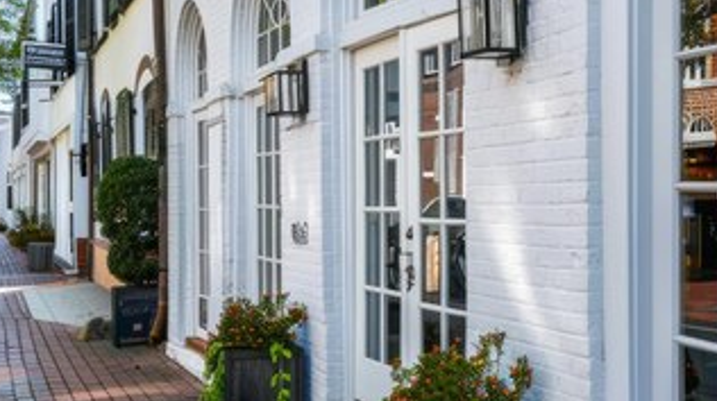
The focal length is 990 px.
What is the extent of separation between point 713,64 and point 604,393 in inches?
43.7

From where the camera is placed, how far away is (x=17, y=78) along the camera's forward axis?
3095cm

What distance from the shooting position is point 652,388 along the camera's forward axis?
3.09 meters

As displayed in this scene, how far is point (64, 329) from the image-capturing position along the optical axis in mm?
11401

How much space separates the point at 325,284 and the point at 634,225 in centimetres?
253

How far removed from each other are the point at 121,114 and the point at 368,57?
8.70 m

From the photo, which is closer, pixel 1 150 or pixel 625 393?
pixel 625 393

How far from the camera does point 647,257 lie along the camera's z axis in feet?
10.1

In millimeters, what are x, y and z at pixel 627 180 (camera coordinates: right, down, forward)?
(850, -66, 3075)

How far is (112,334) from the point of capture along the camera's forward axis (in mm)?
10081

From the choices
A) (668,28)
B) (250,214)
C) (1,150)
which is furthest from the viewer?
(1,150)

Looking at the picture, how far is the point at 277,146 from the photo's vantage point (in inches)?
264

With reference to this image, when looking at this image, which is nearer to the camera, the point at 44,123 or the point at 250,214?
the point at 250,214

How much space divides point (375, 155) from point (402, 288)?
78 centimetres

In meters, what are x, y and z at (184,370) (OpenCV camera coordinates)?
(-1.46, 1.45, 8.56)

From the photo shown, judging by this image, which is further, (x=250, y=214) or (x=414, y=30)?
(x=250, y=214)

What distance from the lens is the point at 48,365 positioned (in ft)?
29.6

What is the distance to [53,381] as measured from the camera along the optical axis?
8238 millimetres

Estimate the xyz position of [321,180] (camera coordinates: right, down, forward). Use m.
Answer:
(-0.20, -0.11, 5.41)

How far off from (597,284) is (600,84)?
65 cm

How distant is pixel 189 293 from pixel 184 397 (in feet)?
5.79

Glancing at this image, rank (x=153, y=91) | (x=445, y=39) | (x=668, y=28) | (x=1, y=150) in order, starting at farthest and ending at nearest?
(x=1, y=150)
(x=153, y=91)
(x=445, y=39)
(x=668, y=28)

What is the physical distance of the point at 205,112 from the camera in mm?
8265
